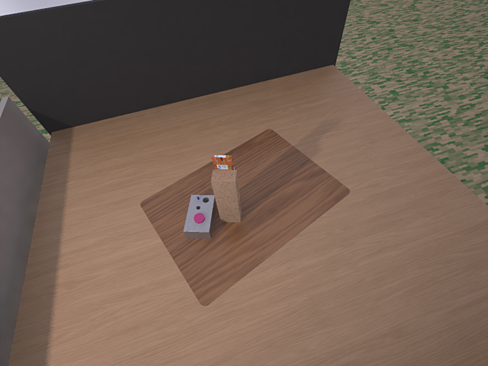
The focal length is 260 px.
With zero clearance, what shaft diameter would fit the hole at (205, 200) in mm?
18 millimetres

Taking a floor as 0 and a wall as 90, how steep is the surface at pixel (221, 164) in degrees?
79°

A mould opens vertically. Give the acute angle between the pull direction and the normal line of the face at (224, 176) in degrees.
0°

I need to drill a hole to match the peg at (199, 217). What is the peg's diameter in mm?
29 millimetres

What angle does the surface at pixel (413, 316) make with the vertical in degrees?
90°

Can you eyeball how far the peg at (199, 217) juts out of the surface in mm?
6 millimetres

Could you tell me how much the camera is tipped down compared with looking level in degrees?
53°

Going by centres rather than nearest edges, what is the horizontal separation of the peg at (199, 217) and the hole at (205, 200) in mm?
60 millimetres

